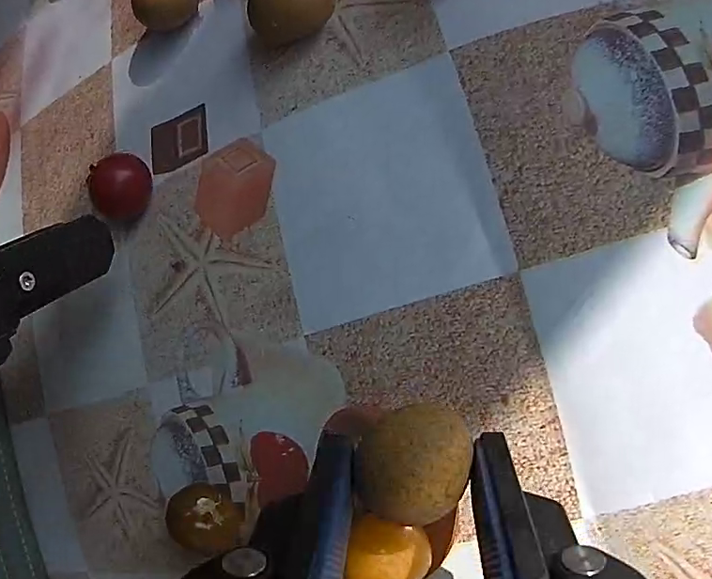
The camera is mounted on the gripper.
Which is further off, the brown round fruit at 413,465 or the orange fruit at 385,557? The orange fruit.
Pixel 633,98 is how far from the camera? 5.2 inches.
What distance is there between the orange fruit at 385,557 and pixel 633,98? 5.3 inches.
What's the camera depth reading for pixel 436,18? 6.1 inches.
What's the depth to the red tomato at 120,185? 7.0 inches.
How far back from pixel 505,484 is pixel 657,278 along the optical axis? 1.3 inches.
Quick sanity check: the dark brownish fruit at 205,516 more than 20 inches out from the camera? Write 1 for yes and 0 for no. 0
